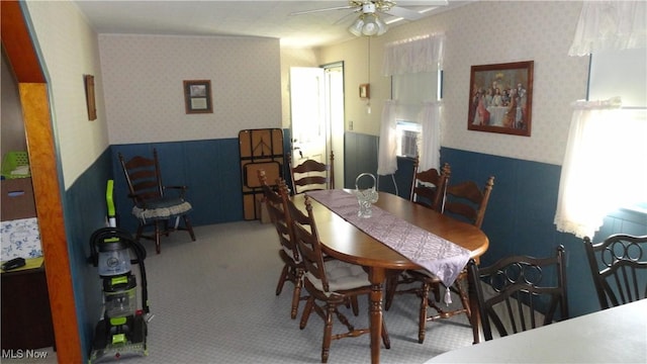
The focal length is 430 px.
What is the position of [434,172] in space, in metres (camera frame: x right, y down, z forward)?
(0.84, -0.07, 3.25)

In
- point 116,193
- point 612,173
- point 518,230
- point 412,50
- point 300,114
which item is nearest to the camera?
point 612,173

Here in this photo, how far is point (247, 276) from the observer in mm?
3820

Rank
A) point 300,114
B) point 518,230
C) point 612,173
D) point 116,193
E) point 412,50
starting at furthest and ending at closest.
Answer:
point 300,114 → point 116,193 → point 412,50 → point 518,230 → point 612,173

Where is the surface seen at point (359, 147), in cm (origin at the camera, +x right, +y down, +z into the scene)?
(47, -46, 562)

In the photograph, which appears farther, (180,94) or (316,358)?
(180,94)

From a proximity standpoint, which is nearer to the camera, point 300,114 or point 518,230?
point 518,230

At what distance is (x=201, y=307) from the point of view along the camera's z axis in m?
3.27

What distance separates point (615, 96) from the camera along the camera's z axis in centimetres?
248

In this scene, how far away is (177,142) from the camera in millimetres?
5227

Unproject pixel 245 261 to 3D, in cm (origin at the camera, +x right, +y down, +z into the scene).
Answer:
(-76, 77, 419)

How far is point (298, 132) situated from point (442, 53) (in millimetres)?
2820

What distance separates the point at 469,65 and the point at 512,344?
2.77 m

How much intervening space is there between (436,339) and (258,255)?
2116 mm

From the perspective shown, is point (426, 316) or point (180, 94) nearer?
point (426, 316)

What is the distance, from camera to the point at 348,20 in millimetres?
4211

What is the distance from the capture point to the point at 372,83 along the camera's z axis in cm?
516

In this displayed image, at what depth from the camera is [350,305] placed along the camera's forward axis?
3.22 m

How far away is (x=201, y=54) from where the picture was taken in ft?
16.9

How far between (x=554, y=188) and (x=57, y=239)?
9.92ft

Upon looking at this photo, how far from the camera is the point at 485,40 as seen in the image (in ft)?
11.1

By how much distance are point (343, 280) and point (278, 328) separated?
0.72 m

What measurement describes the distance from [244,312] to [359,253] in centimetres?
133
